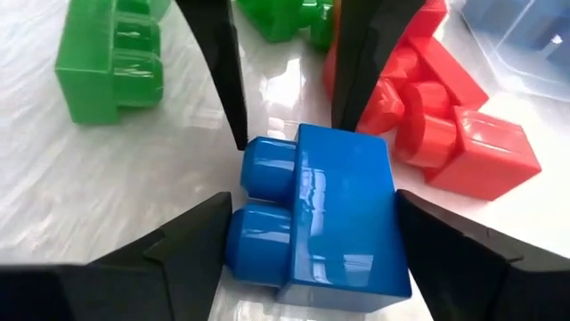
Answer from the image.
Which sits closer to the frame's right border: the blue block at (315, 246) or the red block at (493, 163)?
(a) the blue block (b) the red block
b
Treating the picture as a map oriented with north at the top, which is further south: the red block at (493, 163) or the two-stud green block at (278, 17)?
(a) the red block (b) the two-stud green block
a
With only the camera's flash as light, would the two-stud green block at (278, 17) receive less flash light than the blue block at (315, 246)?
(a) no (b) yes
b
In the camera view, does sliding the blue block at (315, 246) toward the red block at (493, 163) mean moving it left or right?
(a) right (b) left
a
